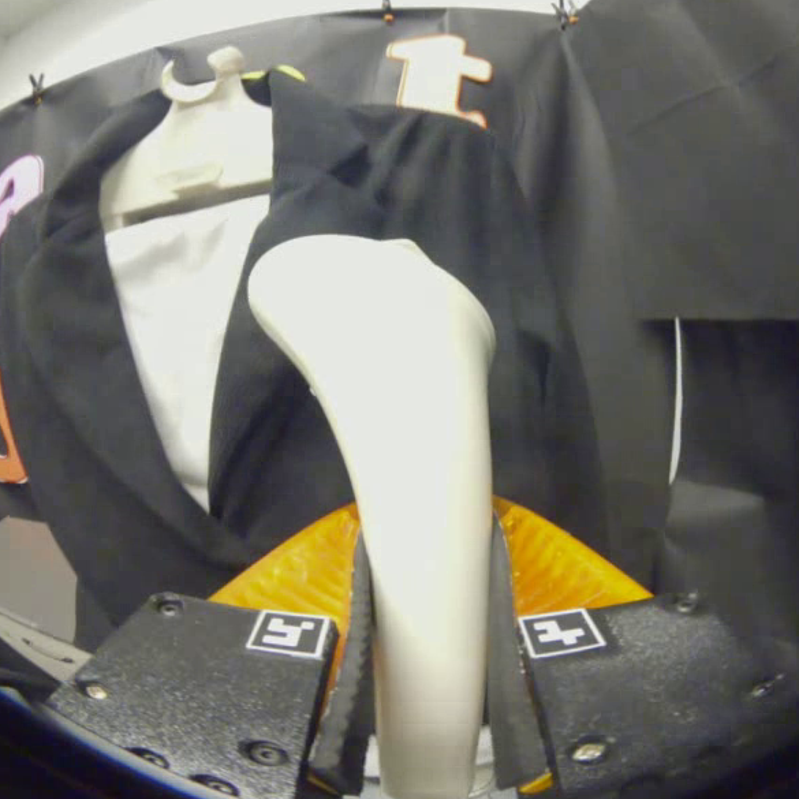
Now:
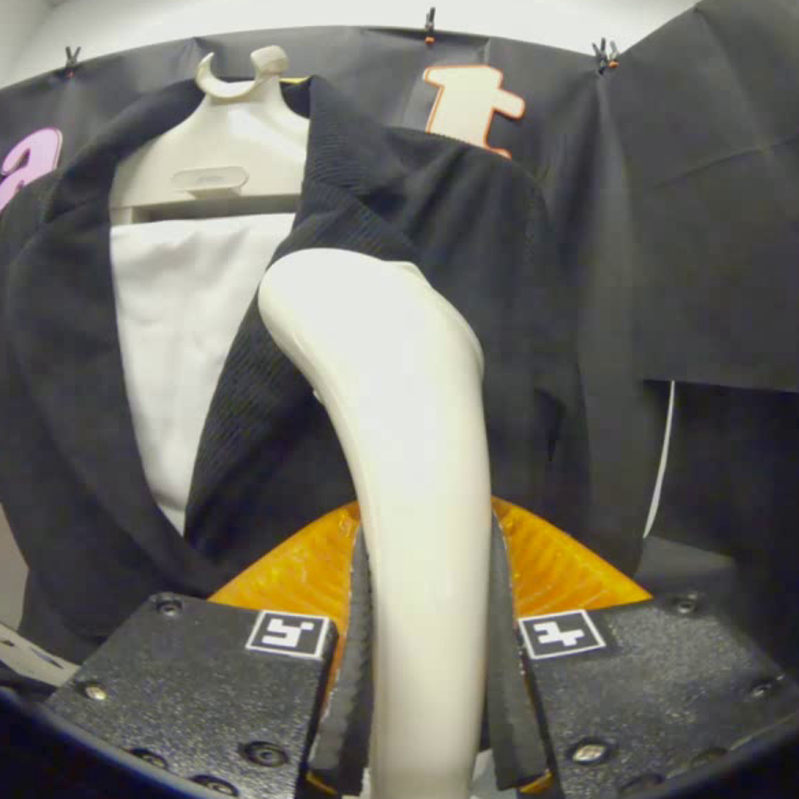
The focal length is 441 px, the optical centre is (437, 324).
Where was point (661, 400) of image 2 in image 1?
[667, 340]
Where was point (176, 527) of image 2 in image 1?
[201, 504]
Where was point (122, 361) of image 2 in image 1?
[132, 353]
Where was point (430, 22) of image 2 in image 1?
[387, 1]
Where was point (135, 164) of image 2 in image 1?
[119, 174]
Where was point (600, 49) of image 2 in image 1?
[559, 7]
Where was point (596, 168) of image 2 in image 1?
[570, 122]
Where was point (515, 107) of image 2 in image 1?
[482, 71]
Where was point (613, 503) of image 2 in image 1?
[631, 451]
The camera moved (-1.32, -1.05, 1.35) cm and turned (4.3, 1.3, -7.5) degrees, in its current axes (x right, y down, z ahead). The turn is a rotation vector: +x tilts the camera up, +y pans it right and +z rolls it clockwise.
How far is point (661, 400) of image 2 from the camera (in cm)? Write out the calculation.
Match in image 1: (667, 340)
Lens distortion: too large to triangulate
Estimated depth ≈ 68.4 cm
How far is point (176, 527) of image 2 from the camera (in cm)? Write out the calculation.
Match in image 1: (201, 504)
Lens distortion: too large to triangulate
Estimated depth ≈ 17.2 cm
